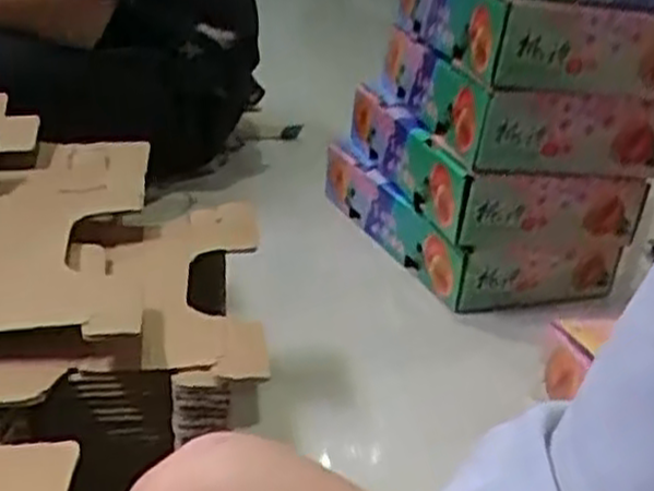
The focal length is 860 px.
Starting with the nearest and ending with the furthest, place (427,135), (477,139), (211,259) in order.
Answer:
(211,259) → (477,139) → (427,135)

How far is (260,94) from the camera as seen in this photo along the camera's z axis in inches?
71.64

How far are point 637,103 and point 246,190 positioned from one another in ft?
2.29

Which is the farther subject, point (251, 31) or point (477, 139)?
point (251, 31)

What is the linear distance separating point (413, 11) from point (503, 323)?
471mm

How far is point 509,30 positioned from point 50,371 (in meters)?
0.61

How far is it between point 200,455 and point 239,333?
0.25 metres

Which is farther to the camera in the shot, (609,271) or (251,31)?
(251,31)

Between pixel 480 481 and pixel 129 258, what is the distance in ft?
1.80

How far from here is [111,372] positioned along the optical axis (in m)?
0.59

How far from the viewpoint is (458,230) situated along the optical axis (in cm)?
103.3

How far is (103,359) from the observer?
585 mm

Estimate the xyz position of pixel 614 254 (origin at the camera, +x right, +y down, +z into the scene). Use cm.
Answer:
(37.9, 1.2, 114.1)

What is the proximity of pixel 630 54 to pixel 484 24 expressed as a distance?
165 millimetres

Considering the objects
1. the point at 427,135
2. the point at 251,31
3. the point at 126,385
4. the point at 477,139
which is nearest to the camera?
the point at 126,385

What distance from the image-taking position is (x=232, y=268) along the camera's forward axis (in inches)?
32.63

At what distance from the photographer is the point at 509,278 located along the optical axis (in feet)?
3.56

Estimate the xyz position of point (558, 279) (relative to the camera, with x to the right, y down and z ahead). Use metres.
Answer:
(0.297, 0.044, 1.110)

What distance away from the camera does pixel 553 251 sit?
3.550 feet

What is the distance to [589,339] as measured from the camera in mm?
873

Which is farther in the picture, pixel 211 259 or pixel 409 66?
pixel 409 66

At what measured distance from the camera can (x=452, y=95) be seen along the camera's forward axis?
110.3 cm

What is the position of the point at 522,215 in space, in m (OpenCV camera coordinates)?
(0.236, -0.036, 1.042)
